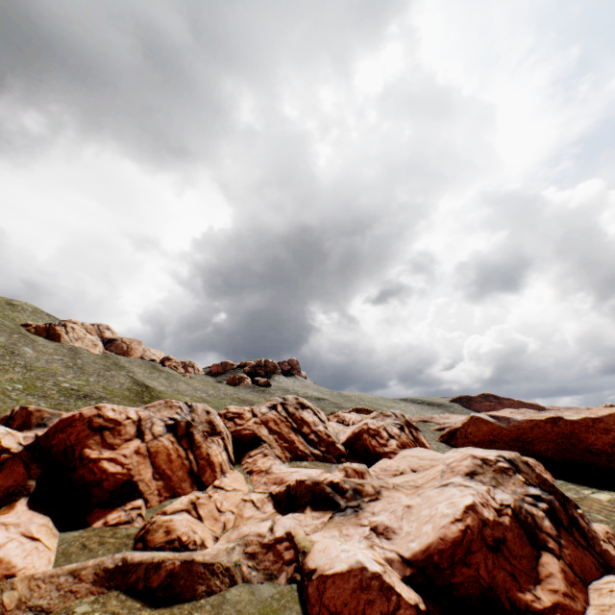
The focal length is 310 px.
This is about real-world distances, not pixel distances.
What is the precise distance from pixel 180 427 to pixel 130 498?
6.43m

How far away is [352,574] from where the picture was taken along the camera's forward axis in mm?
14367

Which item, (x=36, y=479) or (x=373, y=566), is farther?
(x=36, y=479)

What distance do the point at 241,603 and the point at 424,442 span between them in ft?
118

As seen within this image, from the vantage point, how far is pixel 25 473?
1955 cm

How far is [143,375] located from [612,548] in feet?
234

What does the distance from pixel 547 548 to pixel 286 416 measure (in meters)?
28.4

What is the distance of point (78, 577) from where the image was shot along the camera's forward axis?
14336 millimetres

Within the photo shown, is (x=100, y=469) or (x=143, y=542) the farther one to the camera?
(x=100, y=469)

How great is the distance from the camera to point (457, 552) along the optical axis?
14258mm

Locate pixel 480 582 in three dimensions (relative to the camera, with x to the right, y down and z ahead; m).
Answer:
(7.79, 12.37, 13.81)

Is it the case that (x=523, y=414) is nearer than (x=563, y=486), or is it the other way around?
(x=563, y=486)

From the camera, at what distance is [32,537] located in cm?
1600

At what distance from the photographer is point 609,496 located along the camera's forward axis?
3416 cm

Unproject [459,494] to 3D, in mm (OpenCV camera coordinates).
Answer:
(8645, 10608, 17453)

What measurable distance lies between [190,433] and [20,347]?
52062 mm

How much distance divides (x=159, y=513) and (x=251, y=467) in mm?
12253

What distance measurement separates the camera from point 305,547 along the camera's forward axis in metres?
17.6

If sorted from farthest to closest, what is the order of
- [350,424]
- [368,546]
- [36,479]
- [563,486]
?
[350,424], [563,486], [36,479], [368,546]

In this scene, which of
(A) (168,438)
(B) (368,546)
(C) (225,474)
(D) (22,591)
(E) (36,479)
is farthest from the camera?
(C) (225,474)

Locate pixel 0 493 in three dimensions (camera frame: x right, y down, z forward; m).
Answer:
(-18.28, 11.07, 18.31)

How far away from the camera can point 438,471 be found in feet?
78.0

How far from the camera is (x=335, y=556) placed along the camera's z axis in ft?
51.6
